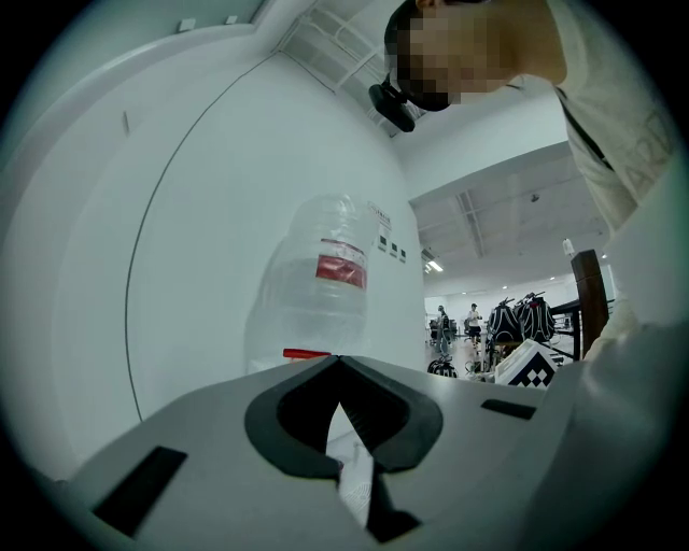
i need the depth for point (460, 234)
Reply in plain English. Roughly 3.915 m from the viewpoint.
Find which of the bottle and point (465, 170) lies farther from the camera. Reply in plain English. Probably point (465, 170).
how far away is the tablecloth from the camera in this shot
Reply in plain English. I don't see the tablecloth anywhere in the frame.
